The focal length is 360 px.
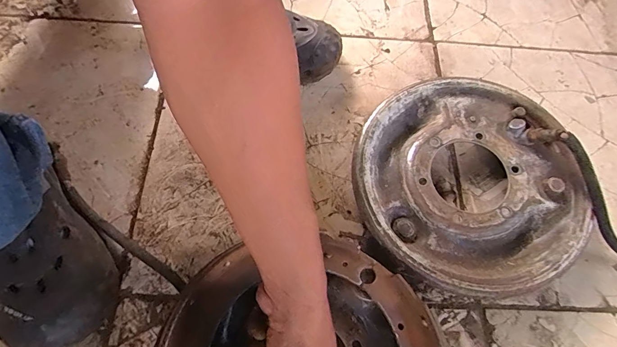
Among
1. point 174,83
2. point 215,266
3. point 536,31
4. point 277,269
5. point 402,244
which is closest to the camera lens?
point 174,83

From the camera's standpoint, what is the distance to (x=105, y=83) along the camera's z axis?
20.40 inches

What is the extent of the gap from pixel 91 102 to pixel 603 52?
2.595 feet

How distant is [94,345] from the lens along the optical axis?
373 millimetres

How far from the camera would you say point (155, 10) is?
20.0 cm

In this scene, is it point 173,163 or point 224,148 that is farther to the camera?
point 173,163

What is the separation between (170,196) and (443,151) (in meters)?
0.366

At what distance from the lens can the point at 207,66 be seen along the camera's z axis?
0.679ft

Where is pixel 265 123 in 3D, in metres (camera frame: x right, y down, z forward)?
(-0.026, -0.030, 0.218)

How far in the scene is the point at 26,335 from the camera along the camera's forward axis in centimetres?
33.4

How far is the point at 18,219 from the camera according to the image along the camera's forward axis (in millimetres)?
326

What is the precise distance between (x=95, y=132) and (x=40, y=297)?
8.91 inches

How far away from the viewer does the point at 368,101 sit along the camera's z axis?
1.716 feet

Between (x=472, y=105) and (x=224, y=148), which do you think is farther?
(x=472, y=105)

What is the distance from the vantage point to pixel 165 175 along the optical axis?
460mm

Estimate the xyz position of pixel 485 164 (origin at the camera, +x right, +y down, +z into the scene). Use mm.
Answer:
(235, -12, 480)

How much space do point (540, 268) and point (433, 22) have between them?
16.65 inches

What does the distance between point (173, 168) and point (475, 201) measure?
0.390m

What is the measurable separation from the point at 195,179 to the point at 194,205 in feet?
0.116

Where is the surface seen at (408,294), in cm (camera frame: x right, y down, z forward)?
(9.9, 11.9, 35.6)

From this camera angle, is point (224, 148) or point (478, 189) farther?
point (478, 189)

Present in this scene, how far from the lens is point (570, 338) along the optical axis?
0.385 metres

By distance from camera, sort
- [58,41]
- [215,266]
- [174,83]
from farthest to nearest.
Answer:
[58,41] → [215,266] → [174,83]
